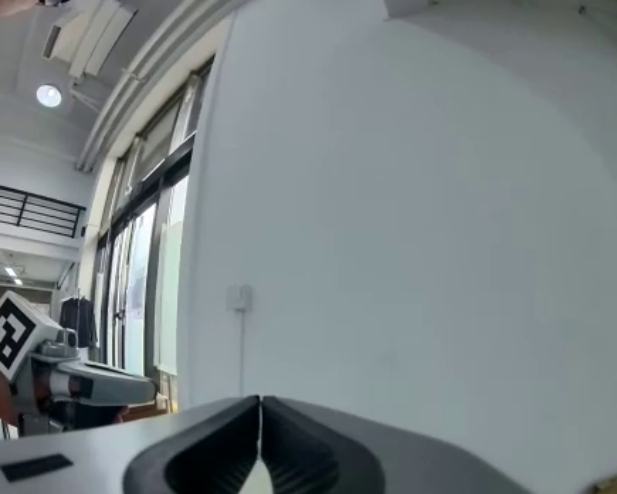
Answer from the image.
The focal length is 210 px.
What's the distance from my viewpoint to point (131, 110)? No need to be exact.
Answer: From the lens, point (131, 110) is about 106 inches away.
Does the camera see point (117, 155) at a greater distance than point (328, 297)? Write 1 for yes and 0 for no.
Answer: 1
how far point (71, 355) from point (410, 236)
No need to be exact.
Answer: Measured point to point, point (71, 355) and point (410, 236) are 26 inches apart.
I'd like the distance from the camera to point (71, 355). No need to be exact.
Answer: In this image, the depth of point (71, 355) is roughly 5 inches.
